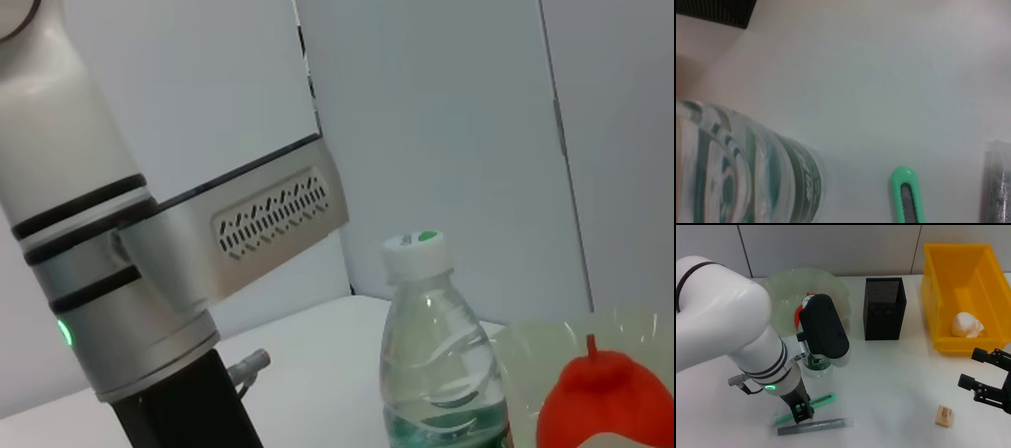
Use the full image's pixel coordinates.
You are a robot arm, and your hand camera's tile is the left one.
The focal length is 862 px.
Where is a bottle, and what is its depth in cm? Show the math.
Pixel: (441, 389)
Edge pixels: (381, 377), (496, 359)
Size in the image = √((496 - 381)² + (377 - 359)²) = 116 px
Physical size ≈ 5.6 cm
Depth = focal length · physical size / size in the image = 862 · 5.6 / 116 = 41.6 cm
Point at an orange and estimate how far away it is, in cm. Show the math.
Pixel: (609, 411)
Edge pixels: (544, 402), (667, 389)
Size in the image = √((667 - 544)² + (402 - 389)²) = 124 px
Physical size ≈ 7.0 cm
Depth = focal length · physical size / size in the image = 862 · 7.0 / 124 = 48.7 cm
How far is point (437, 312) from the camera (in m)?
0.407
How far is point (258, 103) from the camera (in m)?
0.978
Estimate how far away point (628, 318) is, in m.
0.627
